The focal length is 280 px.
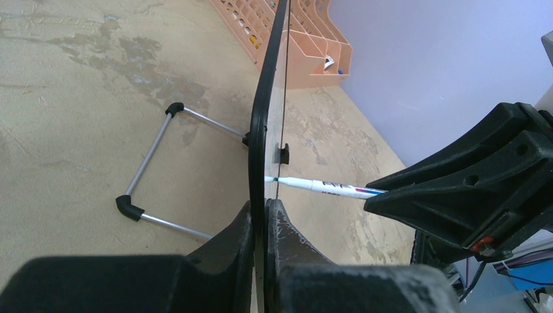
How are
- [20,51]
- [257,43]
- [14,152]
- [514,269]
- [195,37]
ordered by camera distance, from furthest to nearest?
[514,269] > [257,43] > [195,37] > [20,51] > [14,152]

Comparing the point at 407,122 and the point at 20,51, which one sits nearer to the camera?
the point at 20,51

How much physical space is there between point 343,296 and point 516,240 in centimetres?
23.1

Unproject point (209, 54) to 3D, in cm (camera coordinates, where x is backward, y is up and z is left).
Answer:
(-45.1, 16.9, 11.5)

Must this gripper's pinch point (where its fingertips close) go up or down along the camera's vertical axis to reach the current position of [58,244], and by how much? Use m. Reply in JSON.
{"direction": "down", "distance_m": 0.035}

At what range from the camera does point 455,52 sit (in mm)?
664

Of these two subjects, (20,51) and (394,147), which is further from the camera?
(394,147)

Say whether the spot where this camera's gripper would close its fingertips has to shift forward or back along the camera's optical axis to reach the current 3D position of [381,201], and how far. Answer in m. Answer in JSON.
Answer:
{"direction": "forward", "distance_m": 0.078}

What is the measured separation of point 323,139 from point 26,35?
435mm

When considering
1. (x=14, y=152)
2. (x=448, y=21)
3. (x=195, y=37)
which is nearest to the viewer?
(x=14, y=152)

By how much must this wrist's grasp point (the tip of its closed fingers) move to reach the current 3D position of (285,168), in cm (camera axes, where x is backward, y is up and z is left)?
(-26.7, 1.1, -1.4)

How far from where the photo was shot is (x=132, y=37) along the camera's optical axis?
0.359 m

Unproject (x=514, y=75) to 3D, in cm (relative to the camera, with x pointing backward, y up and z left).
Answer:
(-62.5, 18.9, -52.8)

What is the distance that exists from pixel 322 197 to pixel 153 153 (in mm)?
256

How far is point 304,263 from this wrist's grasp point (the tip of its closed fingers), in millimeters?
116

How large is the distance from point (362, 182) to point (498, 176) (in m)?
0.385

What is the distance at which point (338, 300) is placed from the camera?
0.101 feet

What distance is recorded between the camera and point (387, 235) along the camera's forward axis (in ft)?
1.644

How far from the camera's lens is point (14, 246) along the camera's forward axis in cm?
18.2

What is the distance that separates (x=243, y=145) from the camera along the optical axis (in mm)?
384

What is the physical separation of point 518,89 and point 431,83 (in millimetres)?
180

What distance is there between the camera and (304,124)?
1.736 ft

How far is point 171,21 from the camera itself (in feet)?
1.426

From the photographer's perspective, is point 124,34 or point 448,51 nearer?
point 124,34

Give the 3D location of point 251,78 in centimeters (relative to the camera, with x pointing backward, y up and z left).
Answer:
(-49.3, 14.2, 5.2)

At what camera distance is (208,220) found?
285 millimetres

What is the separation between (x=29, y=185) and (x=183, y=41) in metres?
0.301
